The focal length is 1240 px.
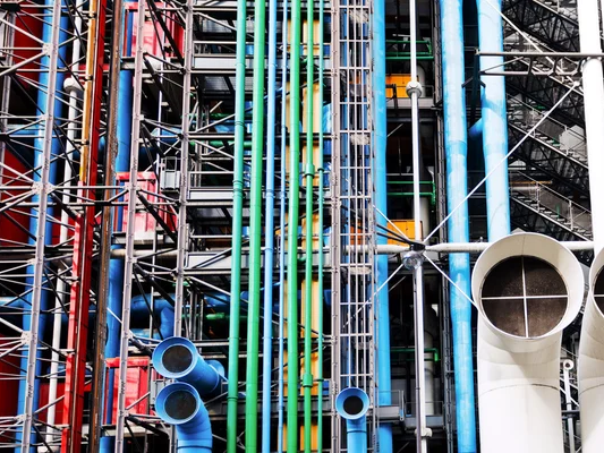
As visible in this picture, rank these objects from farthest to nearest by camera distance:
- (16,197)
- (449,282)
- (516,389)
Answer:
(449,282), (16,197), (516,389)

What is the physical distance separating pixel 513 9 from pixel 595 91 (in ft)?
36.7

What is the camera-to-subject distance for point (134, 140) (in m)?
25.5

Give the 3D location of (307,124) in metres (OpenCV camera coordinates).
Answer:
(0.12, -2.23, 27.02)

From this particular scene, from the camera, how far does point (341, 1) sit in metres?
31.3

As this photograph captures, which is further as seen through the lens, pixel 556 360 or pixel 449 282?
pixel 449 282

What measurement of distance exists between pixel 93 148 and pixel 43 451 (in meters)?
7.47

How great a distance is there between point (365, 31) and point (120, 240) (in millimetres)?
8745

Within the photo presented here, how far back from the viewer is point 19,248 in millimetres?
30626

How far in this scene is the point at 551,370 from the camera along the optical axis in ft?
73.3

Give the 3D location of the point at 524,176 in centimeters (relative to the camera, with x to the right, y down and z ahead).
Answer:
(659, -150, 3677)

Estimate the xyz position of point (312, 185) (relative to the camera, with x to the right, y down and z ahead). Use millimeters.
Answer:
(220, -891, 26749)

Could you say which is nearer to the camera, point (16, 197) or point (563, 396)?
point (16, 197)

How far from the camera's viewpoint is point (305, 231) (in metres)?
27.0

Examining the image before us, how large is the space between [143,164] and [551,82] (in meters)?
12.0

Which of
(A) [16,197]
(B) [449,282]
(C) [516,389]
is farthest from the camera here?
(B) [449,282]

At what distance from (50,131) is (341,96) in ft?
29.1

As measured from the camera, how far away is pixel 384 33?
35.7 meters

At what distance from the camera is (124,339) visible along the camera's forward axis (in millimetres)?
24118

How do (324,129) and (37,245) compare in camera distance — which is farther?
(324,129)

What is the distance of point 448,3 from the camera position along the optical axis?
3441cm

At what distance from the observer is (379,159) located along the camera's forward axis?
32.6 meters

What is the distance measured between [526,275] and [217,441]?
8119 millimetres
